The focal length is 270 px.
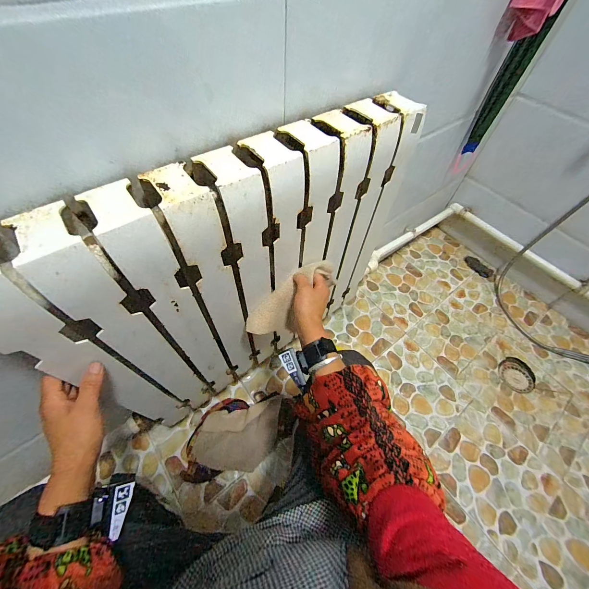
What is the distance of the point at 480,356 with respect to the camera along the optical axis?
984mm

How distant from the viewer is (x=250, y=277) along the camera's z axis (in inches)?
18.57

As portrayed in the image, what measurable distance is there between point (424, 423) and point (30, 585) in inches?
35.41

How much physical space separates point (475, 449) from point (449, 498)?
6.50 inches

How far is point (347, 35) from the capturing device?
1.317 feet

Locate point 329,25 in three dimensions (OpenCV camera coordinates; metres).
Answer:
(0.048, -0.367, 0.372)

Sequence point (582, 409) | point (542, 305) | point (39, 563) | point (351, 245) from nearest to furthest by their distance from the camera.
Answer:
point (39, 563) < point (351, 245) < point (582, 409) < point (542, 305)

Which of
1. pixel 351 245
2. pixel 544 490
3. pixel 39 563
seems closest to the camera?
pixel 39 563

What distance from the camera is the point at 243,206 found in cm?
35.6

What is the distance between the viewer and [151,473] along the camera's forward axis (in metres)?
0.753

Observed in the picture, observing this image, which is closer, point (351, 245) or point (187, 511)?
point (351, 245)

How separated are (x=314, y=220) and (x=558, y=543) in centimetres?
106.4

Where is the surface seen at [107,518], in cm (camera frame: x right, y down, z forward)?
(-23.1, 27.7, 33.8)

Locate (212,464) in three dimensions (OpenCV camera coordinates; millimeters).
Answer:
(-229, 472, 759)

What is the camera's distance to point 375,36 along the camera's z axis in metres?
0.431

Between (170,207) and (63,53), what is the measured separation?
0.146 m

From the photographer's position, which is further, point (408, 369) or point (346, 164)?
point (408, 369)

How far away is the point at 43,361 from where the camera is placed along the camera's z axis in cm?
32.5

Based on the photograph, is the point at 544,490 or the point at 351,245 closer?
the point at 351,245

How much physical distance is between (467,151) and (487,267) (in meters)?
0.502

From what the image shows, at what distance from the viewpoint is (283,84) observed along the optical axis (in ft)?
1.254

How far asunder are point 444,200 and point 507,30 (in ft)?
2.028

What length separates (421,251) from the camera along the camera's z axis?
4.055ft
